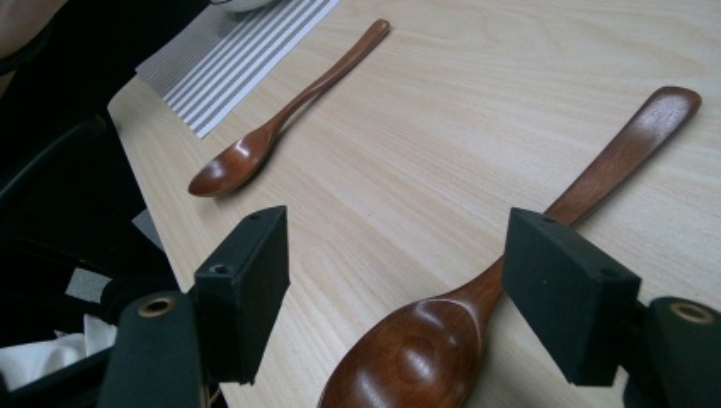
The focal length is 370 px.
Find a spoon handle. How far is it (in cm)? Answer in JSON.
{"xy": [380, 29], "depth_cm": 26.5}
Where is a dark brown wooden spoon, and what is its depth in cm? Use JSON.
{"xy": [408, 366], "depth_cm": 13.2}
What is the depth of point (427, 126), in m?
0.201
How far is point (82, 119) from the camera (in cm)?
38.3
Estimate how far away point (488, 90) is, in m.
0.195
